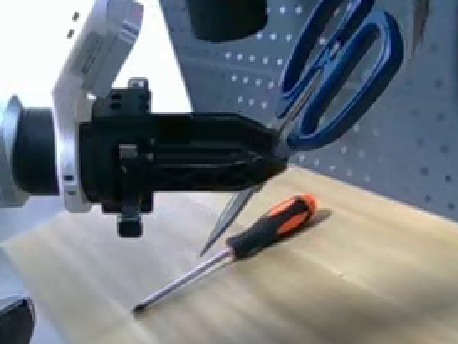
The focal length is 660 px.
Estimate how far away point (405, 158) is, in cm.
52.7
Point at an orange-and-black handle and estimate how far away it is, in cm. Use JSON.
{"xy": [291, 215], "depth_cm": 57.4}
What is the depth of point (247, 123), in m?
0.350
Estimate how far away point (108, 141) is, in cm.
33.4
